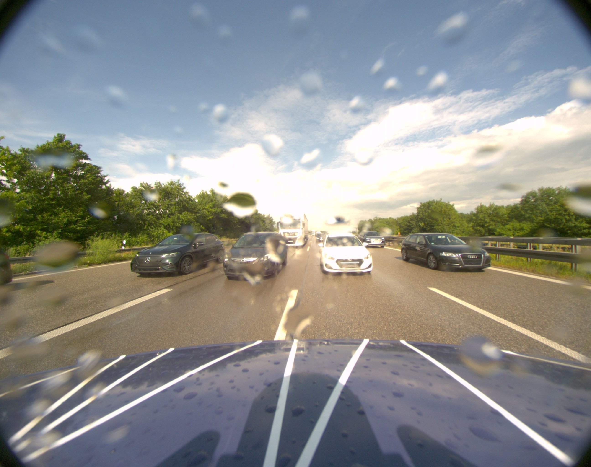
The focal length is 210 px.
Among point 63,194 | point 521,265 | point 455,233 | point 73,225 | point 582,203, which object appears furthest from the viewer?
point 455,233

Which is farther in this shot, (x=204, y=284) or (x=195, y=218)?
(x=195, y=218)

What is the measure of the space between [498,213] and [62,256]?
58.4 meters

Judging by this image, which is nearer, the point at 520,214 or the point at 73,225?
the point at 73,225

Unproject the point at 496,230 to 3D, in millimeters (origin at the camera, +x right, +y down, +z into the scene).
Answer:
(38329, -965, 39868)

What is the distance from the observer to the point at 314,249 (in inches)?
806

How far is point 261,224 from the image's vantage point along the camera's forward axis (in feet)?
238

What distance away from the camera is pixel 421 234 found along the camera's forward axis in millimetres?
63261

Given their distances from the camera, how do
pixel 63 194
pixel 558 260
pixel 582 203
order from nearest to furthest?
1. pixel 558 260
2. pixel 63 194
3. pixel 582 203

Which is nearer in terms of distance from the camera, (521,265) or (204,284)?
(204,284)

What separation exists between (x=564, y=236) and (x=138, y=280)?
44602 mm

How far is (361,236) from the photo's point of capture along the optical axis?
821 inches

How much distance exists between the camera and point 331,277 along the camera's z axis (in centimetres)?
767

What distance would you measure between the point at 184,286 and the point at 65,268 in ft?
31.5

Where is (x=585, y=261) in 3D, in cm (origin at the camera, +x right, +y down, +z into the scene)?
(818, 74, 589)

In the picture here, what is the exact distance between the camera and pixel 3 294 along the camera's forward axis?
6.17m

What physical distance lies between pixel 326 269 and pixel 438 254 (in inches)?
167

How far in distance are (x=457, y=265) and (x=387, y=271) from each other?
7.62ft

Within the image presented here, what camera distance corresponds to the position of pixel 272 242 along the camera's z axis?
8958 mm

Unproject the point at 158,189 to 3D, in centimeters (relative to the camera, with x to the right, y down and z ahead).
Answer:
(-1858, -622, 2781)

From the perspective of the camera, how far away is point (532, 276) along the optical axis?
704 cm

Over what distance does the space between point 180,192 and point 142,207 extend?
4.70 metres

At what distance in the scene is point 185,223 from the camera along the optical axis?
26.9 metres
